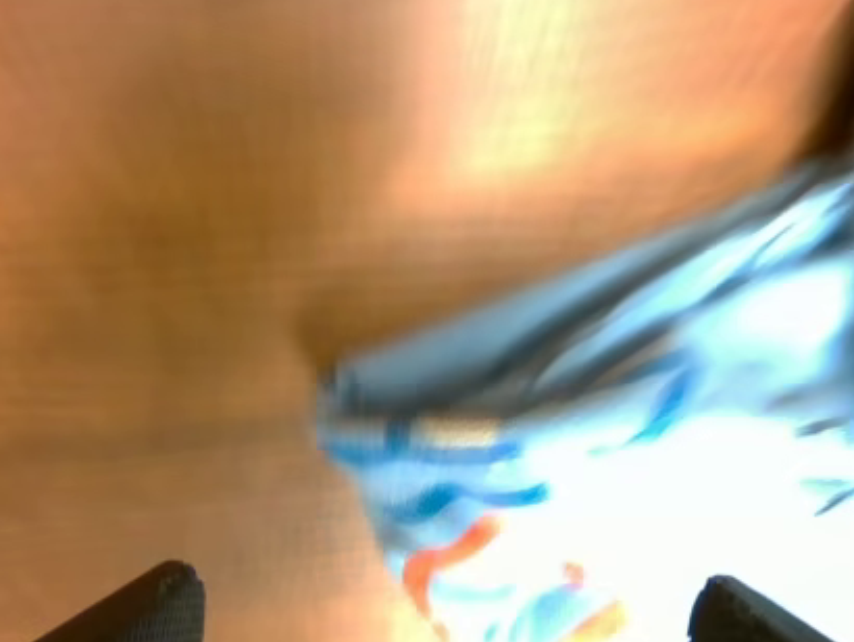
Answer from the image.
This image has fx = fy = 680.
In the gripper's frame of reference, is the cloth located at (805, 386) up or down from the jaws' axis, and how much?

2.4 centimetres down.

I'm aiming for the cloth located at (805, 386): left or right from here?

Right.

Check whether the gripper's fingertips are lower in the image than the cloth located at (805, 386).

Yes.

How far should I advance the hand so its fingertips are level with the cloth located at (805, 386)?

About 10.8 centimetres.

